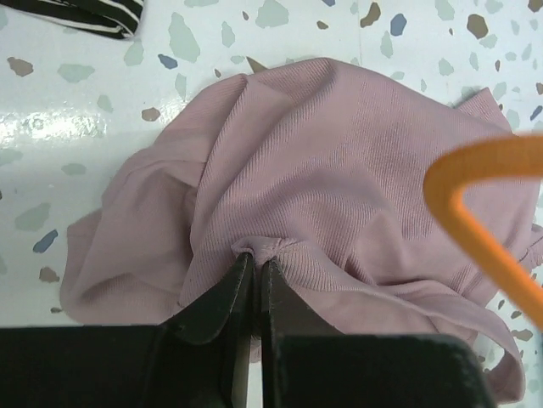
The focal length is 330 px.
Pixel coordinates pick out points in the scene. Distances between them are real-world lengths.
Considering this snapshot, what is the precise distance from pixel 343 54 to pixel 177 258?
0.168m

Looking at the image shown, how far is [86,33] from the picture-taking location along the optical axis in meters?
0.174

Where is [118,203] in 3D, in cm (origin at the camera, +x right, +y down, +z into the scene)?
(-8.0, -0.2, 16.6)

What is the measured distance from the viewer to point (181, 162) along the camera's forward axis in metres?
0.177

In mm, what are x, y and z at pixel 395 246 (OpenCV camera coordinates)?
(75, 25, 208)

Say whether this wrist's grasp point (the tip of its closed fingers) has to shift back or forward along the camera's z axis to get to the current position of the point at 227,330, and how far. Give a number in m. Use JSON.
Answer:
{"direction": "back", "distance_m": 0.078}

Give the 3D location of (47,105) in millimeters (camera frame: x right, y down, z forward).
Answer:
(-122, -54, 174)

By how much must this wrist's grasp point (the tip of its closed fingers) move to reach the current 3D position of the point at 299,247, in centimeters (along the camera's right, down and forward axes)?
(1.8, -0.6, 0.3)

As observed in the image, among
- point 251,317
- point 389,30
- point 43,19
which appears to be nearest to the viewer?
point 251,317

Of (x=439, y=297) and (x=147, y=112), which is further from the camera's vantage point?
(x=439, y=297)

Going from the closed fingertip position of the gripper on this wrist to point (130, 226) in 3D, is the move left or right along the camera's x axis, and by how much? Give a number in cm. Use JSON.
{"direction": "left", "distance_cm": 6.8}

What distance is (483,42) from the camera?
0.822ft

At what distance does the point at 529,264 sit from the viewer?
0.265 meters

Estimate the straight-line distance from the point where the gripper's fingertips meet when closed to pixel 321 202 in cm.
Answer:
5.4

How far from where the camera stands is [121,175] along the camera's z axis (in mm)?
169

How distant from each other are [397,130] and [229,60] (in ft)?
0.374

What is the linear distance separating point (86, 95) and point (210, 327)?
0.542 ft

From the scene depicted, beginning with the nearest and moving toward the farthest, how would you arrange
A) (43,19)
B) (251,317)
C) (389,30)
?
(251,317) → (43,19) → (389,30)

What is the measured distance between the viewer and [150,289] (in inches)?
7.72

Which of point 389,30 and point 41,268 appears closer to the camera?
point 41,268

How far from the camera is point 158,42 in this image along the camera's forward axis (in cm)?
18.5

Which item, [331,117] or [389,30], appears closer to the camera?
[331,117]

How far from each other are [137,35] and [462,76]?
0.230 m

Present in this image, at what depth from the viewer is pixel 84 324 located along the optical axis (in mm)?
191

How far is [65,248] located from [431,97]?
0.265 meters

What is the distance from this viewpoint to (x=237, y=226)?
16.2 cm

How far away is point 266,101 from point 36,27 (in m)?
0.123
